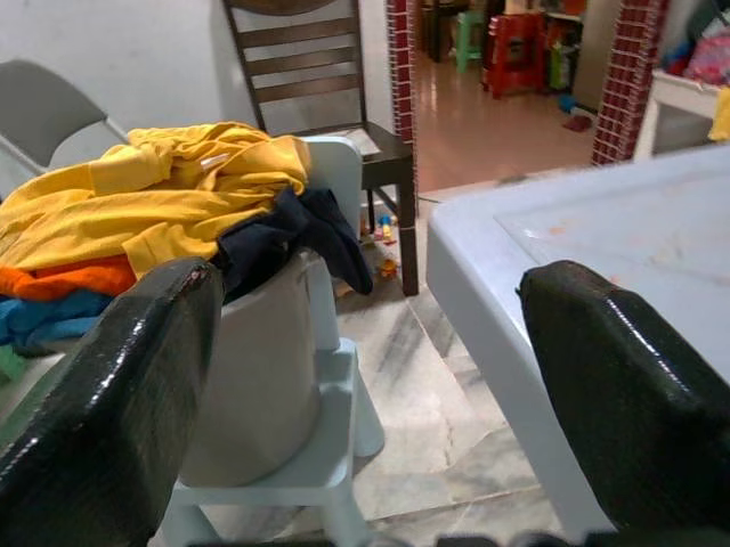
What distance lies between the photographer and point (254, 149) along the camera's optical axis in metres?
0.525

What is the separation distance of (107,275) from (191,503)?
0.387 meters

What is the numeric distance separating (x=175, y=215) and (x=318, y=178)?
9.84 inches

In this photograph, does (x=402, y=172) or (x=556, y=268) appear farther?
(x=402, y=172)

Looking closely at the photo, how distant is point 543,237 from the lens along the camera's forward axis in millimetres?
218

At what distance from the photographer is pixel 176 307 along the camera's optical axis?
7.5 centimetres

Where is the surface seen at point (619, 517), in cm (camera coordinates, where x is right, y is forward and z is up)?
(3.9, 7.1, -3.8)

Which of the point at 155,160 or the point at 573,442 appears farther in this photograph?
the point at 155,160

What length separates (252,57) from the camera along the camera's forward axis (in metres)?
1.392

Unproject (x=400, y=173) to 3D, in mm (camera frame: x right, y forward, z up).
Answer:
(93, 1170, 241)

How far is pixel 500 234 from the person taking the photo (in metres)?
0.225

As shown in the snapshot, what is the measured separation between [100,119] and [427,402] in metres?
1.082

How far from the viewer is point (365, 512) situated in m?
0.876

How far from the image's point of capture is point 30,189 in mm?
510

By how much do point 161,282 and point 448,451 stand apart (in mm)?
975

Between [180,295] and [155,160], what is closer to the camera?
[180,295]

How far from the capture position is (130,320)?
0.070 meters

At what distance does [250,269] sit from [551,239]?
0.307 meters

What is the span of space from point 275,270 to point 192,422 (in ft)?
1.294

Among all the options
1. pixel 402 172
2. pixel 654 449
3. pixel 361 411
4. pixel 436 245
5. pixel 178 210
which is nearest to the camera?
pixel 654 449

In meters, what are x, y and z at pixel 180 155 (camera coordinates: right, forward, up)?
(-0.201, 0.513, 0.126)

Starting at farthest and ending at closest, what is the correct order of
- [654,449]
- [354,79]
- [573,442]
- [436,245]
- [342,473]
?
1. [354,79]
2. [342,473]
3. [436,245]
4. [573,442]
5. [654,449]

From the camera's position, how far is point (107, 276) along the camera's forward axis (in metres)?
0.444
